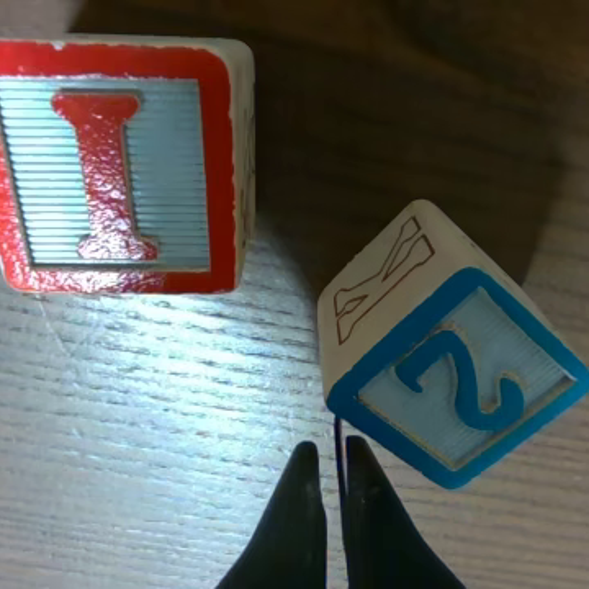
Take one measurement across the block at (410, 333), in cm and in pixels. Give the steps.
True span: about 4.0 cm
Edges: (345, 268), (519, 443)
Span in pixels = sqrt((519 - 345)^2 + (443 - 268)^2) = 247 px
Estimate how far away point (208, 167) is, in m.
0.06
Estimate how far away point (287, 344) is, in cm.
10.6
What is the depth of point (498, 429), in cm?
8.1
